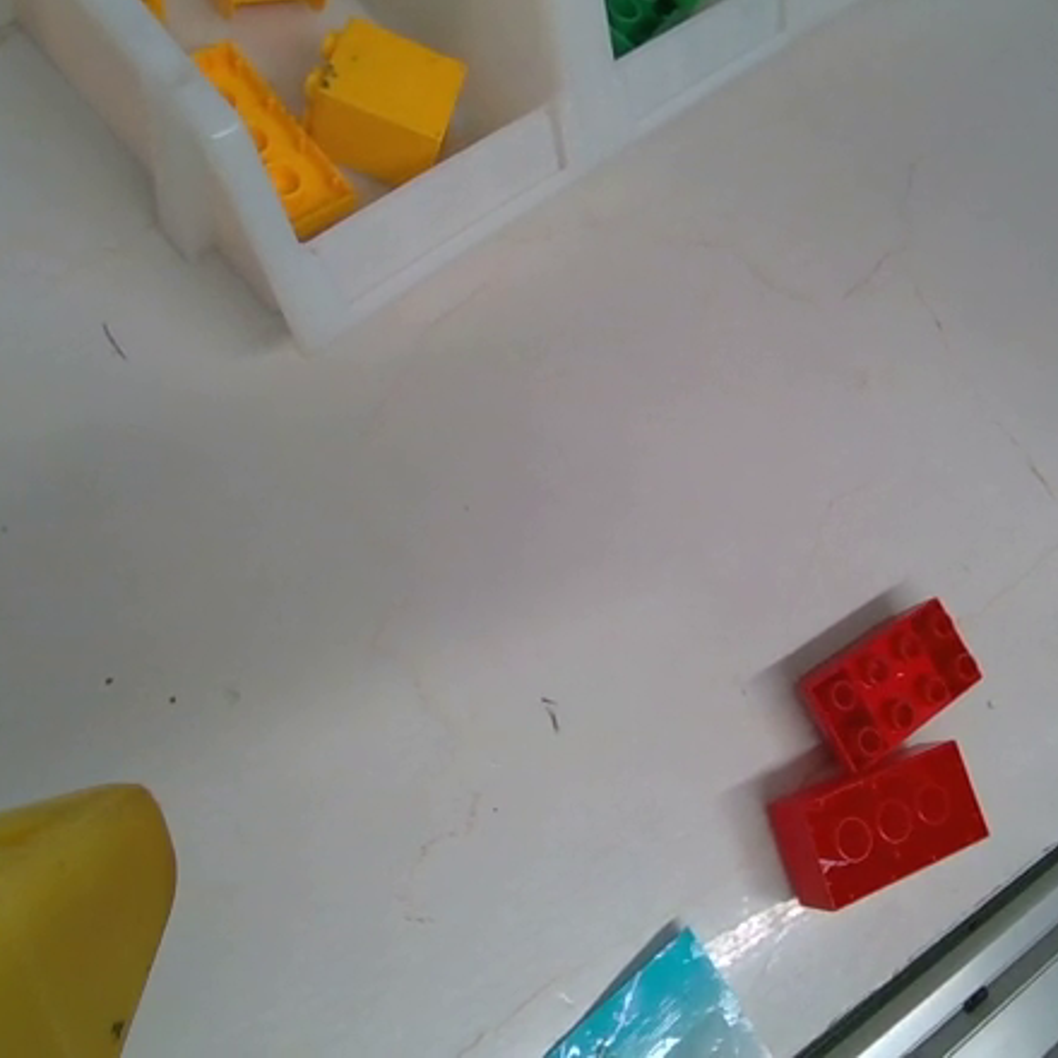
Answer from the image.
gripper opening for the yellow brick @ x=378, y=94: 4.2 centimeters
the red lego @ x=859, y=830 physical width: 3.3 centimeters
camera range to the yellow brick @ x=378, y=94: 28.1 centimeters
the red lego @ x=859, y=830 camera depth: 28.5 centimeters
